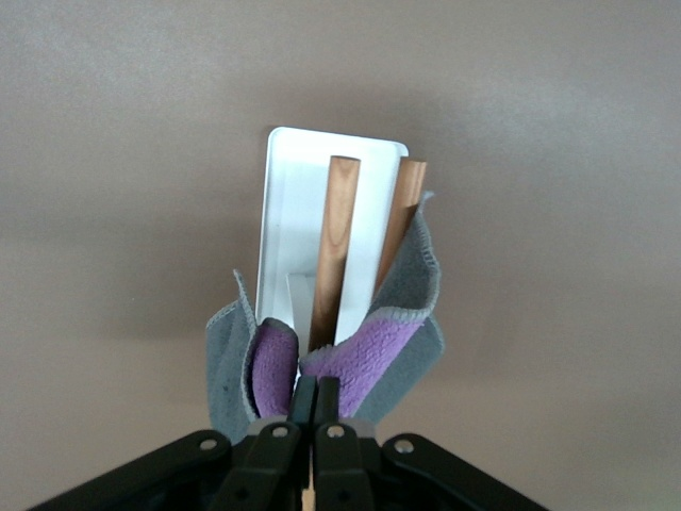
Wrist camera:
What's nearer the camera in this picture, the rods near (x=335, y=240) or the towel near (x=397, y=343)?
Of the rods near (x=335, y=240) and the towel near (x=397, y=343), the camera is closer to the towel.
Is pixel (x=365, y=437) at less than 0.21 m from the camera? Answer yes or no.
Yes.
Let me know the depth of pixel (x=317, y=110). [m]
Along the camera's viewing axis, pixel (x=317, y=110) is 0.301 m out.
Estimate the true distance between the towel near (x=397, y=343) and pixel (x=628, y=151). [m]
The segment joining the towel near (x=397, y=343) and pixel (x=628, y=151) has a length of 0.317 m.
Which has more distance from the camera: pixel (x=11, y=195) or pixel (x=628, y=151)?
Of pixel (x=628, y=151) and pixel (x=11, y=195), the one with the larger depth is pixel (x=628, y=151).
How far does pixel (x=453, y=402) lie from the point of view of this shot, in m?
From the viewpoint of this photo, pixel (x=453, y=402) is 0.435 m away.
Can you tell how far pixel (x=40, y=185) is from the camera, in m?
As far as I can tell, pixel (x=40, y=185) is 0.291 m from the camera.
